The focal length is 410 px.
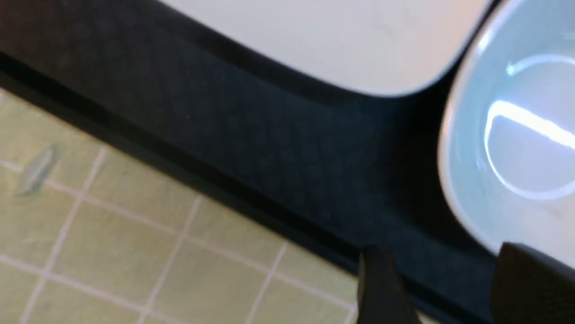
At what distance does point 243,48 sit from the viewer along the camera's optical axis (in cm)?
18.8

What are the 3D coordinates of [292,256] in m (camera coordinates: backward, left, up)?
(-0.208, 0.002, -0.044)

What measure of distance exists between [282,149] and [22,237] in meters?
0.128

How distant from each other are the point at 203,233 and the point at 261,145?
0.052 meters

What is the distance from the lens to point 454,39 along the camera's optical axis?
0.641 feet

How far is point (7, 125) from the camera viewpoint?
182 mm

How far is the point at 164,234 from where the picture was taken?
7.78 inches

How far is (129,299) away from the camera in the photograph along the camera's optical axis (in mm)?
201

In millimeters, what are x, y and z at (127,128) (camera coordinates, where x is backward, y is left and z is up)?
(-187, 77, 19)

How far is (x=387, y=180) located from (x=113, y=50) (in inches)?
5.61

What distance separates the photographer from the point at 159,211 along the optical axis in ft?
0.642

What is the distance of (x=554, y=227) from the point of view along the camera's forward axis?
8.48 inches

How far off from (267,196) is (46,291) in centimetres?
11.5

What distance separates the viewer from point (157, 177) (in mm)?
193

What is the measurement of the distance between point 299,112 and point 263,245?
0.069 metres

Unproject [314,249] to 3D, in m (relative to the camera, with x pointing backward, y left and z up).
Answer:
(-0.208, -0.010, -0.041)

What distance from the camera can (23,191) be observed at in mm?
187

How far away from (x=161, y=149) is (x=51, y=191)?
5.3 cm
